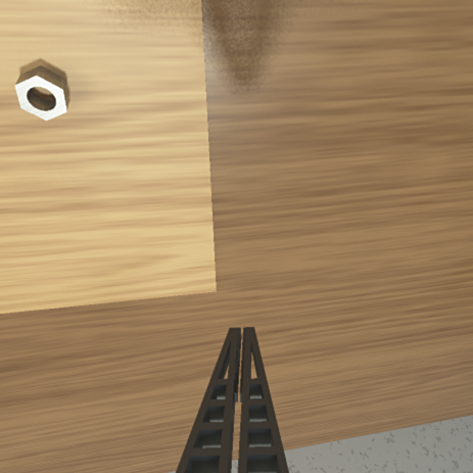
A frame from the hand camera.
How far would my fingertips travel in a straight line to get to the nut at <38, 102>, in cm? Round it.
15cm

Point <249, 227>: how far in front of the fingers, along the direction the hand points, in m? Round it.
0.14m

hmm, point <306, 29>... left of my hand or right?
right

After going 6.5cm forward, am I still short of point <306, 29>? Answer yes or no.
yes

